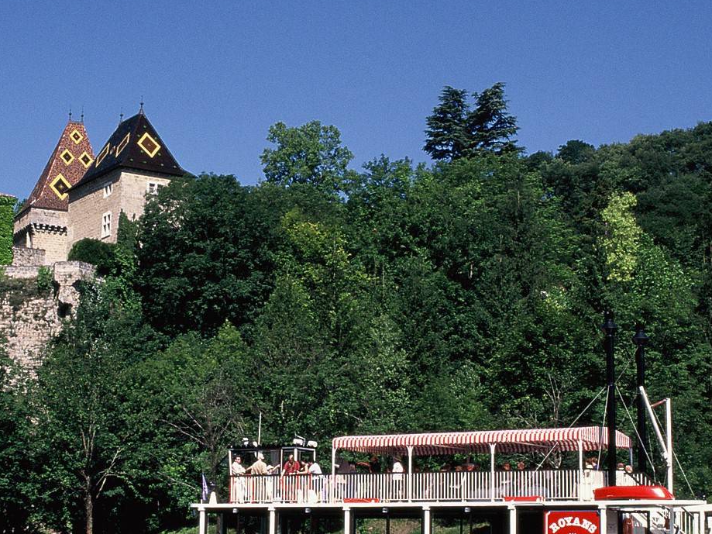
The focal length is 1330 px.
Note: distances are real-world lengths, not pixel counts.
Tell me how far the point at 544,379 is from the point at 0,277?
2887 cm

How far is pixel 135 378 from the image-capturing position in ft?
174

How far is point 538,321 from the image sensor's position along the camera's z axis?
174 feet

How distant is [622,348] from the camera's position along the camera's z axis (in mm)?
50524

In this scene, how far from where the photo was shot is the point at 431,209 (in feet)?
248

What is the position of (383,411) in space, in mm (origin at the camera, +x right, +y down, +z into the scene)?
(1006, 5259, 48235)

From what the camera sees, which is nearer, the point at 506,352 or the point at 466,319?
the point at 506,352

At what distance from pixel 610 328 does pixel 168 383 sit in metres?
24.6

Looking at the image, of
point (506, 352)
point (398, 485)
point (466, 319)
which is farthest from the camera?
point (466, 319)

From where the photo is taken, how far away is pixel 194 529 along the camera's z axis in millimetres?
49405

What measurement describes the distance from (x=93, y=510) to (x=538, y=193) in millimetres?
37609

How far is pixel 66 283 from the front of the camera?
6618 cm

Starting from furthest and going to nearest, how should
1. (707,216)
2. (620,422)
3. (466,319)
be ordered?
(707,216) → (466,319) → (620,422)

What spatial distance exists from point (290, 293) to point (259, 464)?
22801mm

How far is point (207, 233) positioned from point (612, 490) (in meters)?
42.4

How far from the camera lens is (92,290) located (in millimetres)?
66427

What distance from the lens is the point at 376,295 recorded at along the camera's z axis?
217 ft

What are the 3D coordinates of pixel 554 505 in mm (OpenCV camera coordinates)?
(4558, 5496, 30753)

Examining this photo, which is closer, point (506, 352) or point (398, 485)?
point (398, 485)

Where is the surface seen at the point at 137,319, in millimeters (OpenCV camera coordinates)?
(-10876, 2624, 65703)

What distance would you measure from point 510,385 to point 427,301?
10.9 meters

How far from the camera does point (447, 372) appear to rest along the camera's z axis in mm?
58247

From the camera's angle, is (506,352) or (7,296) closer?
(506,352)
